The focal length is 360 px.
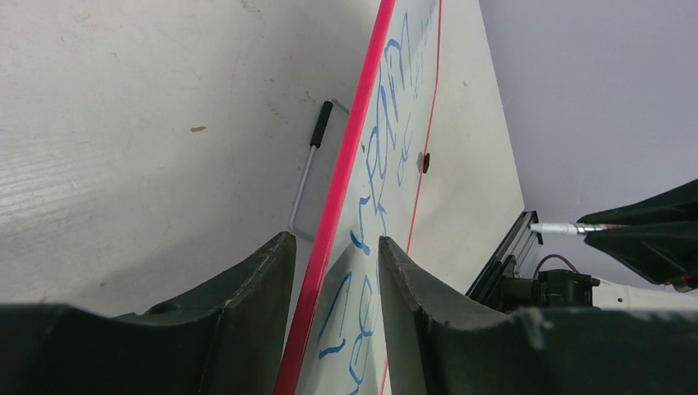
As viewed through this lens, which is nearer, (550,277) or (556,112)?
(550,277)

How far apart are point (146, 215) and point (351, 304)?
0.16m

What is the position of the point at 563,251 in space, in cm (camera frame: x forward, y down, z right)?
(88.3, 12.3, 54.1)

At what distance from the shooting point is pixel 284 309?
4.82 inches

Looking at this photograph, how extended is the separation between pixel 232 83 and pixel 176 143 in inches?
2.92

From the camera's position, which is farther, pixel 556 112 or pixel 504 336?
pixel 556 112

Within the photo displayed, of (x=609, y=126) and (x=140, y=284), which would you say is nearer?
(x=140, y=284)

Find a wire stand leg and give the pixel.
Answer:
(305,178)

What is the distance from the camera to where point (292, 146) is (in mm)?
339

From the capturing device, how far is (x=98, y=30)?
0.746 feet

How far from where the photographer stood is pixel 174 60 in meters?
0.26

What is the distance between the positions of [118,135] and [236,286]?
0.649 feet

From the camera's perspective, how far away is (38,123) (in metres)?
0.20

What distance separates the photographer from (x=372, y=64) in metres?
0.15

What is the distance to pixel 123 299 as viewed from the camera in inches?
8.82

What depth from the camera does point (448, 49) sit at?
0.61 metres

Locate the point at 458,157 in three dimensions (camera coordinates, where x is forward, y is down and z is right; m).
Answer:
(0.604, -0.075, 0.190)

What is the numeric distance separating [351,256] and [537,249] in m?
0.88
